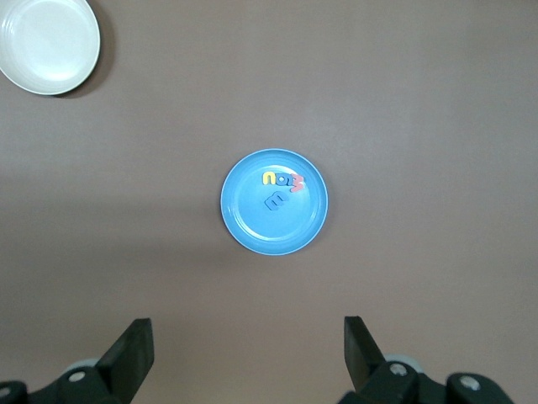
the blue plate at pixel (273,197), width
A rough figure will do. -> approx. 20 cm
